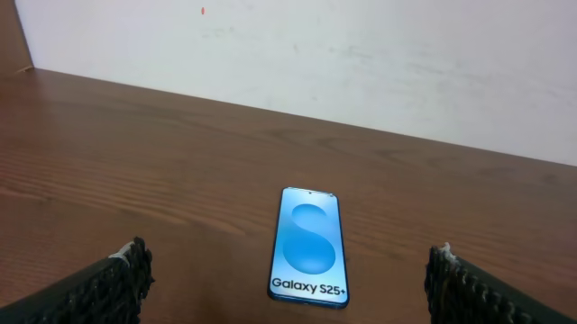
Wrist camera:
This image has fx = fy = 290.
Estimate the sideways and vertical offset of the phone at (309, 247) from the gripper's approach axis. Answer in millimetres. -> right 20 millimetres, then down 143 millimetres
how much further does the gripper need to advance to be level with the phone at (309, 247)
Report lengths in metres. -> 0.167 metres
